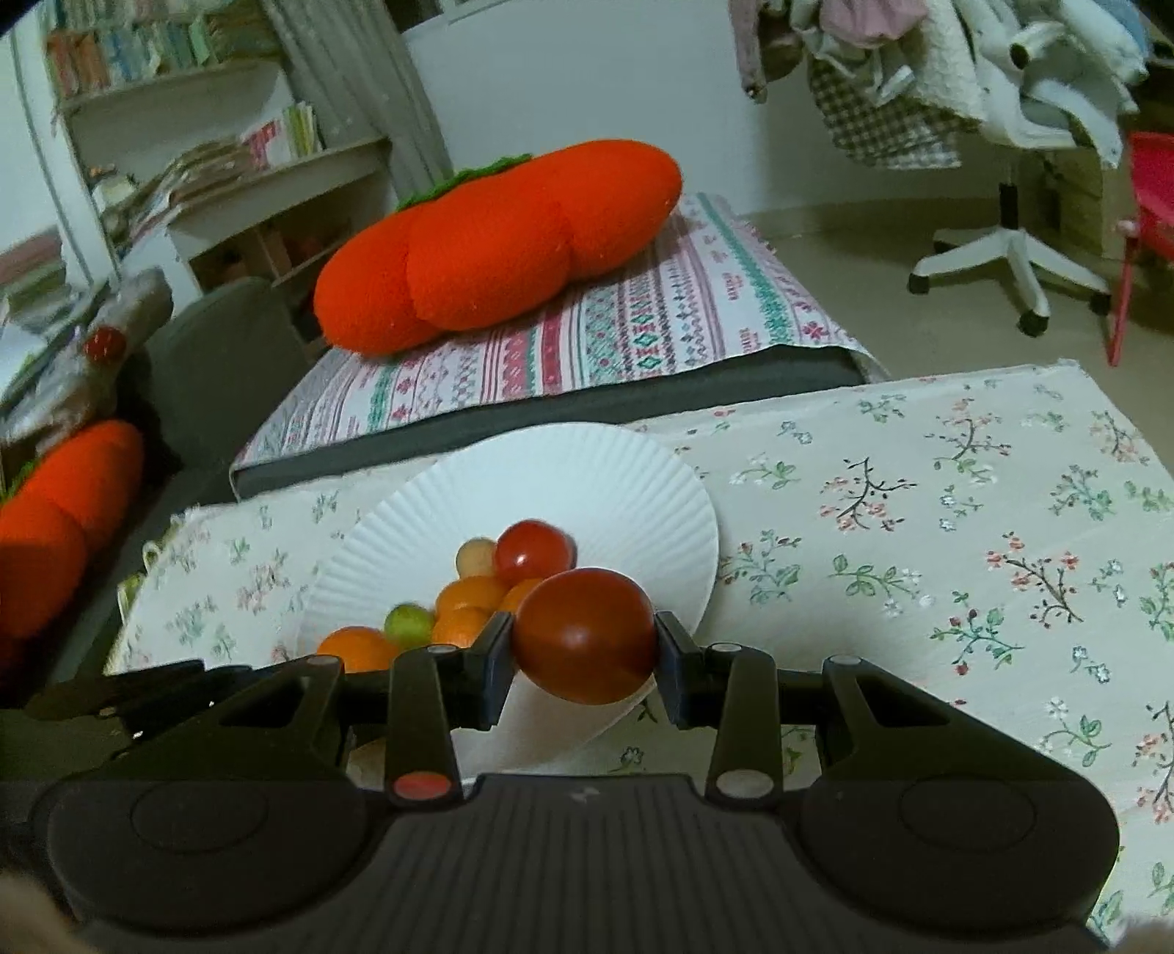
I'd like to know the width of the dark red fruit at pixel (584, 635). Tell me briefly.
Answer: About 3.4 cm, judging by the image.
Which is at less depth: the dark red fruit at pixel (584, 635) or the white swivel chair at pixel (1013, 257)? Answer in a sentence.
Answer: That would be the dark red fruit.
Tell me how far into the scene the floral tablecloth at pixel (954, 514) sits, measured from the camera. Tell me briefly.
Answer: Close to 23.4 cm.
